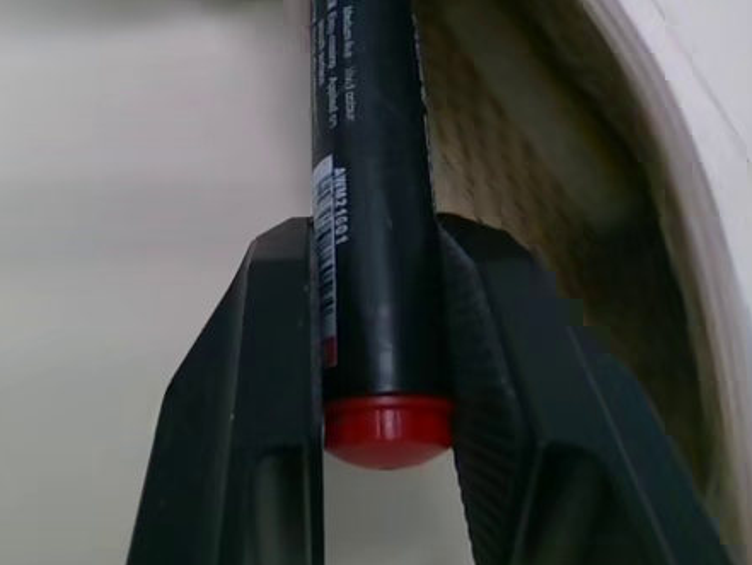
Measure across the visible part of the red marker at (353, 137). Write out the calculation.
True size ≈ 1.7 cm
Edges: (312, 140), (424, 133)
Size in pixels = √((424 - 312)² + (140 - 133)²) = 112 px
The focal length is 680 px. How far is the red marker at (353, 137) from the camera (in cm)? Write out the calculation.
Distance from the camera = focal length · true size / size in pixels = 680 · 1.7 / 112 = 10.3 cm
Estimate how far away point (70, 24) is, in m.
0.144
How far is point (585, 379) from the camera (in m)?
0.063
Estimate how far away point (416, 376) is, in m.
0.079
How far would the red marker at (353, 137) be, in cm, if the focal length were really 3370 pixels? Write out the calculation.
Distance from the camera = focal length · true size / size in pixels = 3370 · 1.7 / 112 = 51.2 cm
